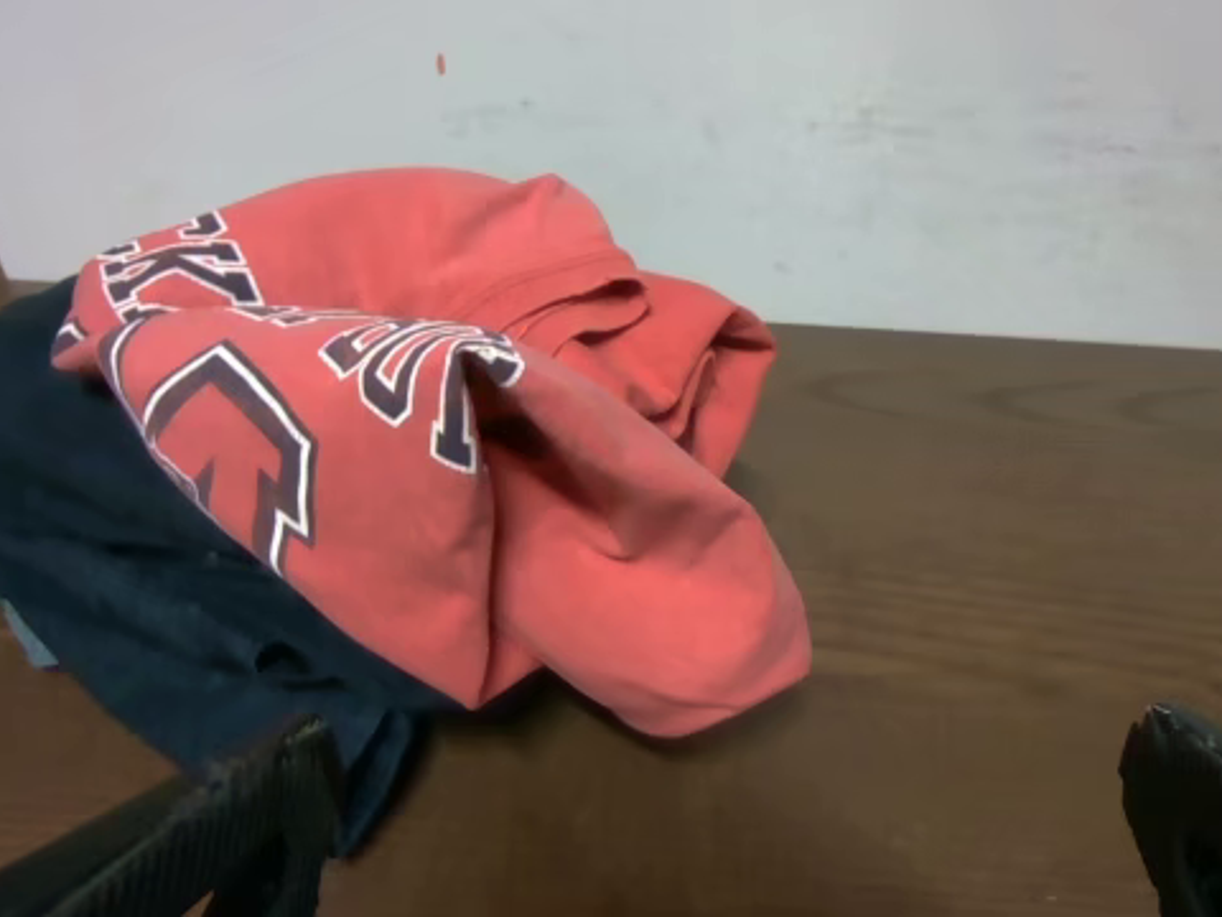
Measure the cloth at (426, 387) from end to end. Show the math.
Actual span ≈ 25.5 cm
Endpoints: (191, 222), (808, 655)
Span in pixels = sqrt((808 - 191)^2 + (655 - 222)^2) = 754 px
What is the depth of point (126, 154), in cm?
57.1
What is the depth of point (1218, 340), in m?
0.61
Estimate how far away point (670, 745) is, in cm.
29.5
